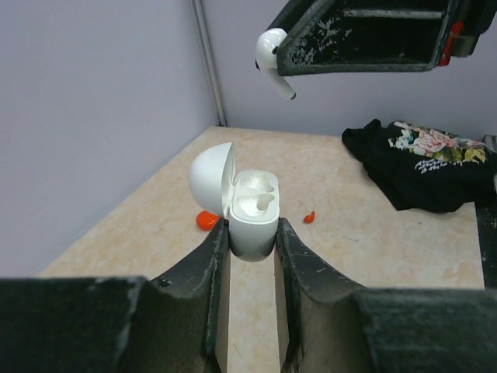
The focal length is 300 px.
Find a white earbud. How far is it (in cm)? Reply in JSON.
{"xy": [269, 40], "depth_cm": 12.6}
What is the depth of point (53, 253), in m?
0.591
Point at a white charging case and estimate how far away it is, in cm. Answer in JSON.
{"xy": [245, 198], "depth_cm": 12.8}
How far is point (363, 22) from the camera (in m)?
0.132
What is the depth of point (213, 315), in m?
0.080
